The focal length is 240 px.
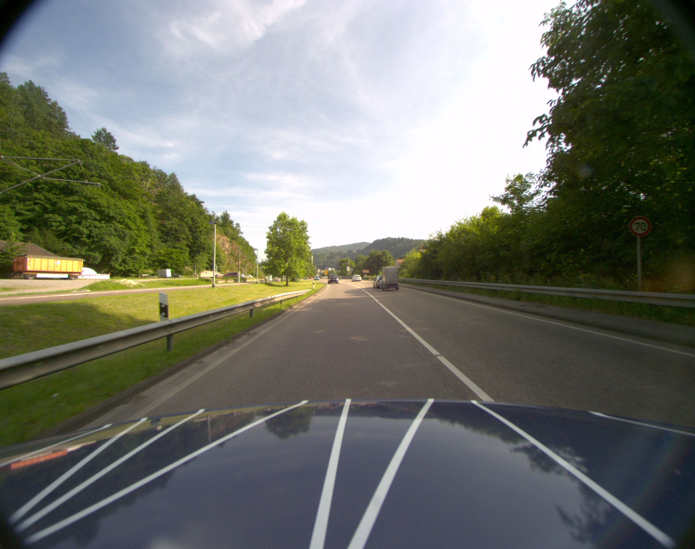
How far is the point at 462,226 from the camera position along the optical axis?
1925cm

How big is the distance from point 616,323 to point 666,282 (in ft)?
10.4

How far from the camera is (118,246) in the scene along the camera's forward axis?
2127 inches

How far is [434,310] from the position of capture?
34.8 feet

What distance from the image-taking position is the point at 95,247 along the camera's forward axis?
52.4 m

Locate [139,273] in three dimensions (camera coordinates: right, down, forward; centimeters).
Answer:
(-5347, -107, 6223)

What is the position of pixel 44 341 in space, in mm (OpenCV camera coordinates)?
(-6424, 1349, 5155)

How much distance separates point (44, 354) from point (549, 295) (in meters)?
14.7

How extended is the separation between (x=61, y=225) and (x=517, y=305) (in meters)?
77.1

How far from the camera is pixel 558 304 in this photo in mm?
9132

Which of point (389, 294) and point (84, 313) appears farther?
point (389, 294)

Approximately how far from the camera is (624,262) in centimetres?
859

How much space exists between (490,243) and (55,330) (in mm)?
19038

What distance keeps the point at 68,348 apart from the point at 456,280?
74.8 feet

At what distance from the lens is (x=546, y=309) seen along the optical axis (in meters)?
9.24

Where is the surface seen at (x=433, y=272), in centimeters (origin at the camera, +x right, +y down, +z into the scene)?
(936, -51, 2688)

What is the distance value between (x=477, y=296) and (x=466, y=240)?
22.8ft

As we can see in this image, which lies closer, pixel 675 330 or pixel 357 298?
pixel 675 330

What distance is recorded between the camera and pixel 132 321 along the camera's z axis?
7.53 meters

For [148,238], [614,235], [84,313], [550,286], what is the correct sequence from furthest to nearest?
[148,238], [550,286], [614,235], [84,313]

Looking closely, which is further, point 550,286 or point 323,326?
point 550,286

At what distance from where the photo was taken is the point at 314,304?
1439 centimetres

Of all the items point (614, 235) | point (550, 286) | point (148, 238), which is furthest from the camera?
point (148, 238)
